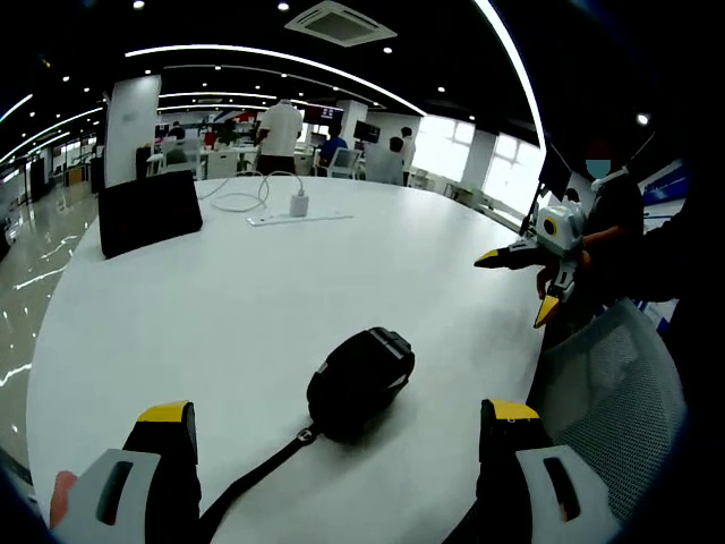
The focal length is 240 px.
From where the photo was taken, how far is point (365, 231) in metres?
0.57

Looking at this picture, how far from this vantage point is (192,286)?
0.916ft

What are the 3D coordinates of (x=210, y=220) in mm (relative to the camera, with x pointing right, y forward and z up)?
(-312, 458, 146)

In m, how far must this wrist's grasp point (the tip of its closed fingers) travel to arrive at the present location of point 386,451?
0.10

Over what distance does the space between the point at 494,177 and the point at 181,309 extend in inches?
219.69

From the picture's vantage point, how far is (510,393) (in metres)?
0.24

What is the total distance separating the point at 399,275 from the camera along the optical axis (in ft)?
1.39

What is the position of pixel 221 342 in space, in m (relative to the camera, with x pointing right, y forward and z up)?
(-0.136, 0.224, -0.060)

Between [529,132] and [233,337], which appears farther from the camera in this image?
[529,132]

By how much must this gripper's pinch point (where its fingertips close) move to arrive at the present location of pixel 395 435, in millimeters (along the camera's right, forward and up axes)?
(38, 69, -76)

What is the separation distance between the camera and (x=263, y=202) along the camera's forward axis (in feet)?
2.00

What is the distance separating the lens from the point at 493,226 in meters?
1.17

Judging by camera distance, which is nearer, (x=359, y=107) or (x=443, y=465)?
(x=443, y=465)

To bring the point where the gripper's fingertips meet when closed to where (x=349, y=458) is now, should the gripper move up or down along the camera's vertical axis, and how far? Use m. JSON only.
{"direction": "down", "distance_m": 0.082}

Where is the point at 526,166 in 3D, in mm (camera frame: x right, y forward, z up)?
(3638, 3519, 2484)

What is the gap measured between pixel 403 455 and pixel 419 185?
18.597ft

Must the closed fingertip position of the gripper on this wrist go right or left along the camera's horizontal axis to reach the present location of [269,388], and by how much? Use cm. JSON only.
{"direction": "left", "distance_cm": 7.8}

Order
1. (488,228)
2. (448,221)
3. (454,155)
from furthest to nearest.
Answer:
(454,155)
(488,228)
(448,221)

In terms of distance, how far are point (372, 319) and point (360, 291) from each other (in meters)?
0.06

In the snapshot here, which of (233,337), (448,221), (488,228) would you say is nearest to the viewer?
(233,337)

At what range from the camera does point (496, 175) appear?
159.19 inches

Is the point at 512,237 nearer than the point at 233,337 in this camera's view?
No

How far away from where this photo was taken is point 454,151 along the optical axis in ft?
14.96

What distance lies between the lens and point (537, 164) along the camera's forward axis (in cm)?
332.2

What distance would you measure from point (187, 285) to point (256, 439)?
0.759ft

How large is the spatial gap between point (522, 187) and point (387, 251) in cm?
508.1

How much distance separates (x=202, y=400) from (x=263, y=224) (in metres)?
0.40
